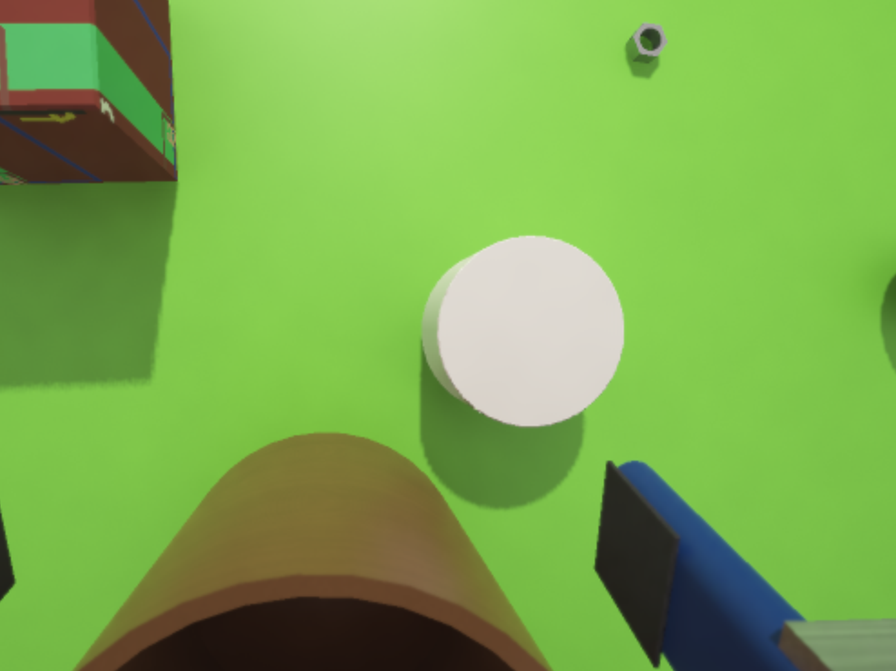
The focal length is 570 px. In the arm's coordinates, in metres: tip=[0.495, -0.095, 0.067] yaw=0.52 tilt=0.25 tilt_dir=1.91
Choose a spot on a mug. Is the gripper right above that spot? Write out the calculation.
Mug: at (314, 651)
Spot straight below the gripper: (318, 439)
Gap right in the picture ≈ -0.002 m
Gap up in the picture ≈ -0.064 m
Picture right, in the arm's axes = (cos(yaw), sin(yaw)) = (cos(0.52), sin(0.52)) = (0.868, 0.497)
Picture up, in the arm's axes = (-sin(yaw), cos(yaw)) = (-0.497, 0.868)
Move = gap right * picture right + gap up * picture up = -0.002 * (0.868, 0.497) + (-0.064) * (-0.497, 0.868) = (0.030, -0.057) m
Target = tip + move = (0.495, -0.095) + (0.030, -0.057) = (0.525, -0.152) m
Distance to move = sqrt(0.030^2 + (-0.057)^2) = 0.064 m
Lined up (within 0.02 m)? 0.064 >= 0.02, so no
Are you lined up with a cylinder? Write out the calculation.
Cylinder: at (525, 330)
Spot straight below the gripper: (318, 439)
Gap right in the picture ≈ 0.056 m
Gap up in the picture ≈ 0.033 m
Picture right, in the arm's axes = (cos(yaw), sin(yaw)) = (cos(0.52), sin(0.52)) = (0.868, 0.497)
Picture up, in the arm's axes = (-sin(yaw), cos(yaw)) = (-0.497, 0.868)
Move = gap right * picture right + gap up * picture up = 0.056 * (0.868, 0.497) + 0.033 * (-0.497, 0.868) = (0.032, 0.056) m
Target = tip + move = (0.495, -0.095) + (0.032, 0.056) = (0.527, -0.039) m
Distance to move = sqrt(0.032^2 + 0.056^2) = 0.064 m
Lined up (within 0.02 m)? 0.064 >= 0.02, so no
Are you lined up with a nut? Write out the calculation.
Nut: at (655, 40)
Spot straight below the gripper: (318, 439)
Gap right in the picture ≈ 0.107 m
Gap up in the picture ≈ 0.122 m
Picture right, in the arm's axes = (cos(yaw), sin(yaw)) = (cos(0.52), sin(0.52)) = (0.868, 0.497)
Picture up, in the arm's axes = (-sin(yaw), cos(yaw)) = (-0.497, 0.868)
Move = gap right * picture right + gap up * picture up = 0.107 * (0.868, 0.497) + 0.122 * (-0.497, 0.868) = (0.032, 0.159) m
Target = tip + move = (0.495, -0.095) + (0.032, 0.159) = (0.527, 0.064) m
Distance to move = sqrt(0.032^2 + 0.159^2) = 0.162 m
Lined up (within 0.02 m)? 0.162 >= 0.02, so no
